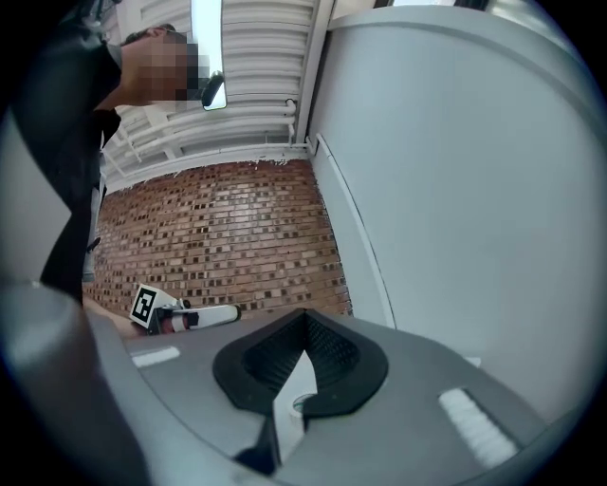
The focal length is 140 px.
distance from camera to the spot at (x=383, y=222)? Measure in mm. 609
How far away from the viewer does the spot at (x=438, y=245) sit? Measure in mm. 360
For the log: distance between the spot at (x=244, y=180) and the spot at (x=245, y=161)? Measure in mm. 298
Can you tell if the spot at (x=261, y=204) is closer to the camera than the spot at (x=436, y=199)? no
